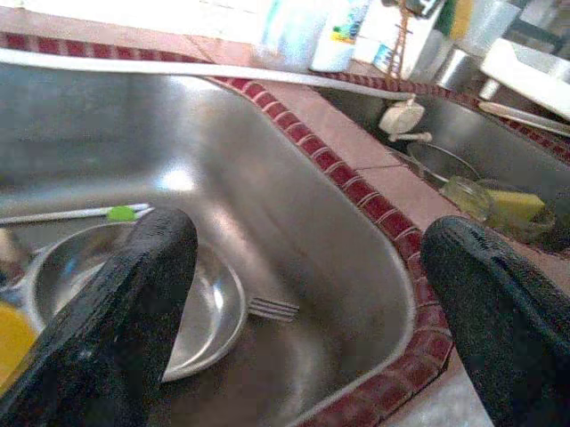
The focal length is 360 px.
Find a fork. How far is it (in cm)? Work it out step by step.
Position in the image: (272, 308)
Edge pixels: (248, 305), (296, 314)
Span in pixels = √((296 − 248)² + (314 − 305)²) = 49 px
Actual span ≈ 4.6 cm
Depth = focal length × actual span ÷ span in pixels = 360 × 4.6 ÷ 49 = 33.8 cm
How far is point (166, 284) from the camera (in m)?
0.08
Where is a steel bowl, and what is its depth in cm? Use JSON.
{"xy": [209, 307], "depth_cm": 31.7}
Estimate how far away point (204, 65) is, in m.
0.34
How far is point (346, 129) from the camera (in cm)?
34.3
